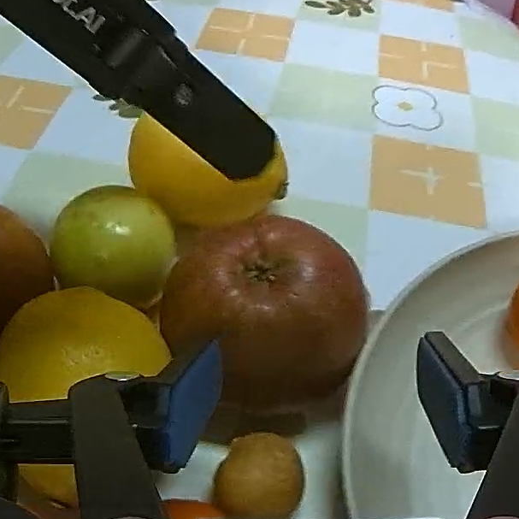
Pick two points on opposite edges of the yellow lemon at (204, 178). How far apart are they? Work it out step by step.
Real size ~ 6.3 cm
Edges: (128, 161), (282, 196)
Size in the image = sqrt((282 - 128)**2 + (196 - 161)**2) = 158 px
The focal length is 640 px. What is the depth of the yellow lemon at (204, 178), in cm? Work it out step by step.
Distance from the camera = focal length * real size / size in the image = 640 * 6.3 / 158 = 25.5 cm
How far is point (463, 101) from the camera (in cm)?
35.8
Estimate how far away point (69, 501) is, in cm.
15.1
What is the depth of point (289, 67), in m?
0.364
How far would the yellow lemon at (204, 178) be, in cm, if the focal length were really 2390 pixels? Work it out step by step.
Distance from the camera = focal length * real size / size in the image = 2390 * 6.3 / 158 = 95.3 cm
